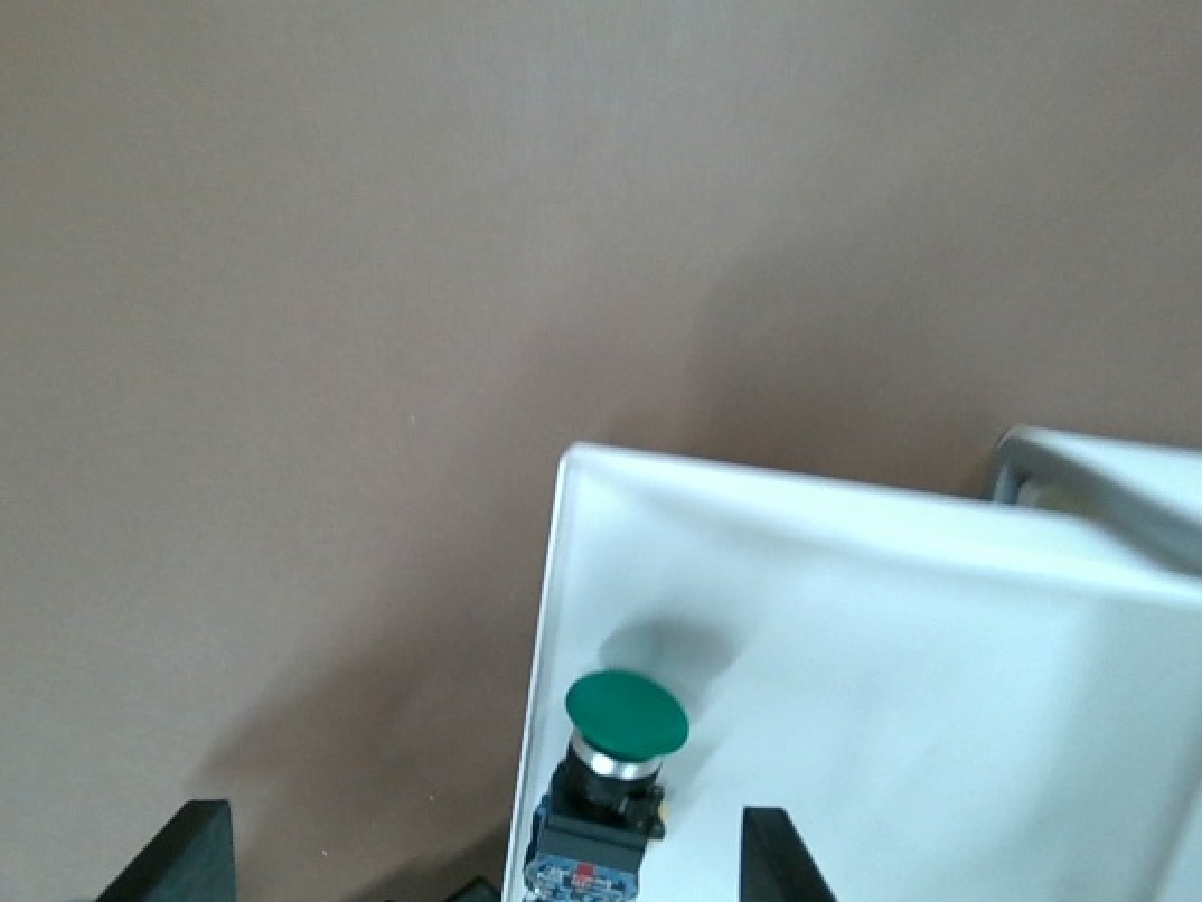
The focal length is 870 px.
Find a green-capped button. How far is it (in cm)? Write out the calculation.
Location: (623, 712)
Edges: (569, 715), (686, 715)
Size in pixels = 686 - 569 = 117 px
True size ≈ 3.7 cm
Depth = focal length · true size / size in pixels = 870 · 3.7 / 117 = 27.5 cm
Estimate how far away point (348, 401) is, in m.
0.345
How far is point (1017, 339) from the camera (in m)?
0.317
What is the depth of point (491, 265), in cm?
32.4
